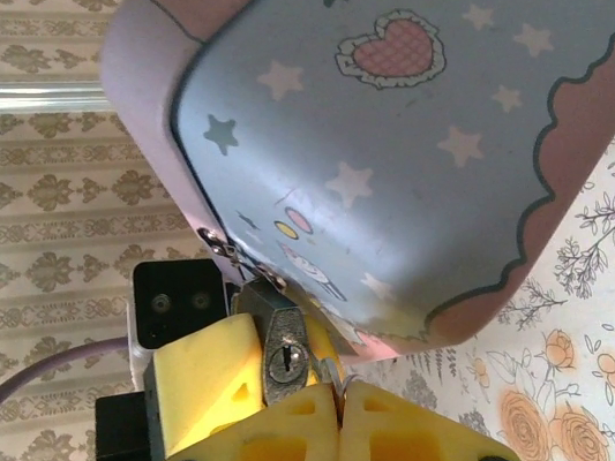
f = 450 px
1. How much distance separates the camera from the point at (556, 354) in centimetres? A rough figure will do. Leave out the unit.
19
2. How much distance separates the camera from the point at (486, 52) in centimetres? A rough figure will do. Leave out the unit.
7
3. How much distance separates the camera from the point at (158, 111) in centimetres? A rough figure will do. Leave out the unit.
8
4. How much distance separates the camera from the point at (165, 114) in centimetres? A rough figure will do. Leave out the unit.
8
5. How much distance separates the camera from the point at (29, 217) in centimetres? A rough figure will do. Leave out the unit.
79
